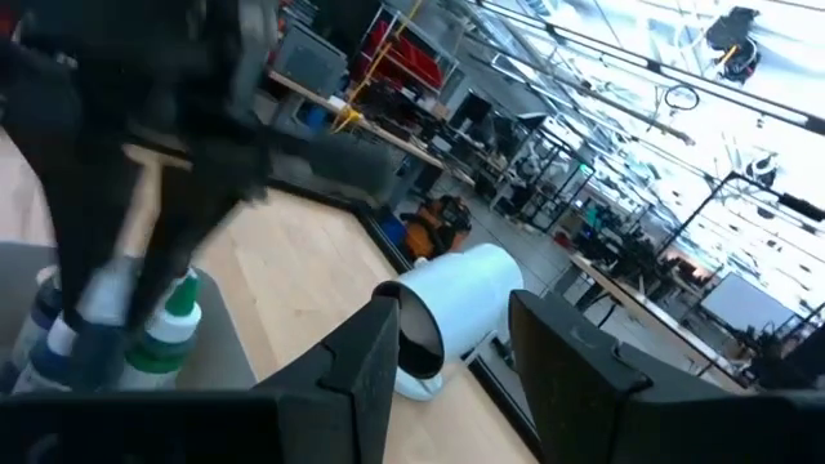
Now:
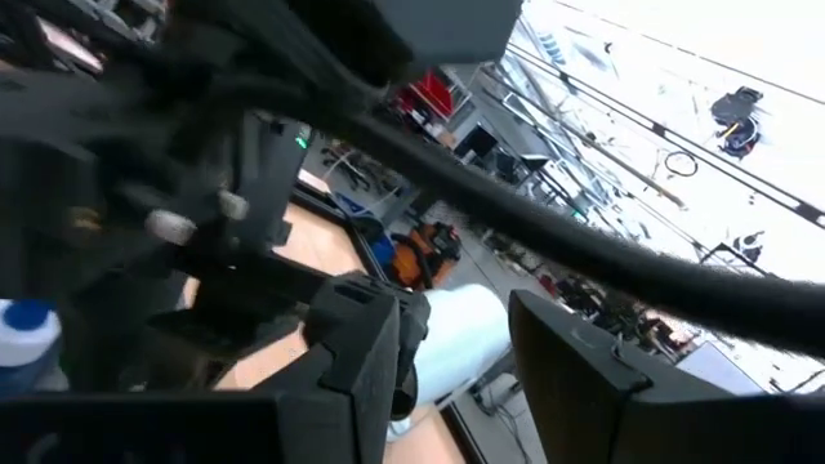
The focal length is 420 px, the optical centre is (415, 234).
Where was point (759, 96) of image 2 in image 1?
[755, 13]
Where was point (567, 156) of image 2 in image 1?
[565, 109]
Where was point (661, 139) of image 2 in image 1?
[658, 76]
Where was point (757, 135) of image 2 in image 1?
[757, 56]
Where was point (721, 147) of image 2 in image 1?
[721, 74]
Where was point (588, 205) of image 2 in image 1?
[593, 155]
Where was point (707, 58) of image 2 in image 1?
out of view
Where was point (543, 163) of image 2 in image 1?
[541, 119]
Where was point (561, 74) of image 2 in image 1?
[546, 25]
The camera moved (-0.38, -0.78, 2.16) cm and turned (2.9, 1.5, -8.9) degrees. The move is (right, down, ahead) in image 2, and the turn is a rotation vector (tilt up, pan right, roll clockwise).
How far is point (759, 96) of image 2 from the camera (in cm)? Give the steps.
Match in image 1: (755, 13)
Lens distortion: small
Corrected for the turn = (755, 13) rotated by (-2.9, -1.5, 8.9) degrees = (757, 95)
Parallax in x = 757 - 759 = -2 px, too small to triangulate
Estimated depth ≈ 337.7 cm
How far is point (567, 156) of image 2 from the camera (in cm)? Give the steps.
Match in image 1: (565, 109)
Lens distortion: small
Corrected for the turn = (565, 109) rotated by (-2.9, -1.5, 8.9) degrees = (566, 156)
Parallax in x = 566 - 567 = -1 px, too small to triangulate
Estimated depth ≈ 475.9 cm
